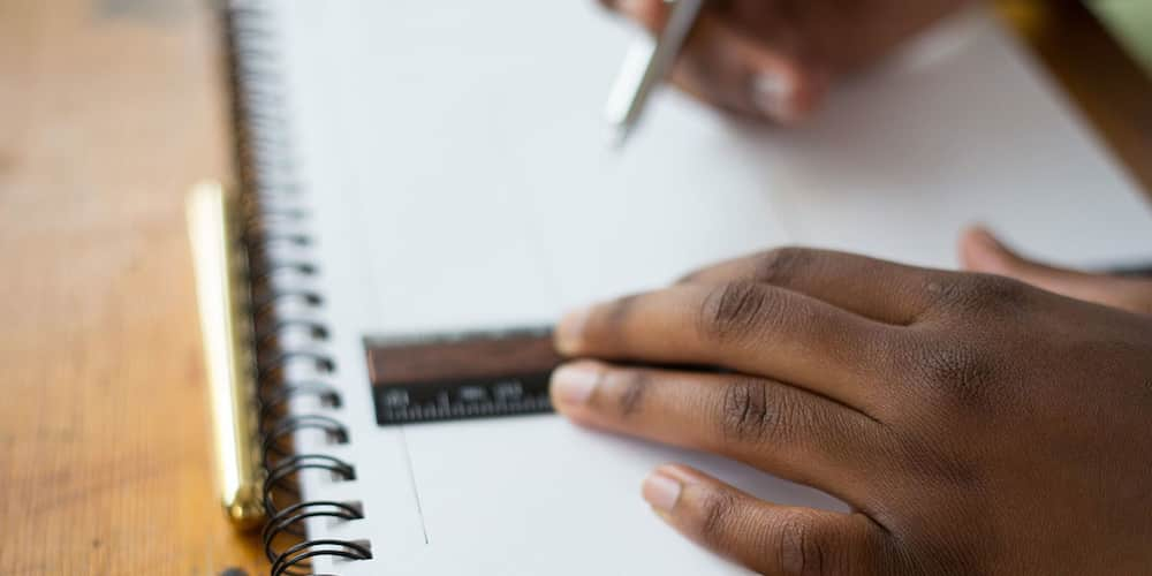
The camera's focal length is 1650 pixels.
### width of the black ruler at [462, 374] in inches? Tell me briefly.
Somewhere near 0.9 inches.

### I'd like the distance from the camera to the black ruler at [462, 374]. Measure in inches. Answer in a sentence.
The black ruler at [462, 374] sits about 17.3 inches away.

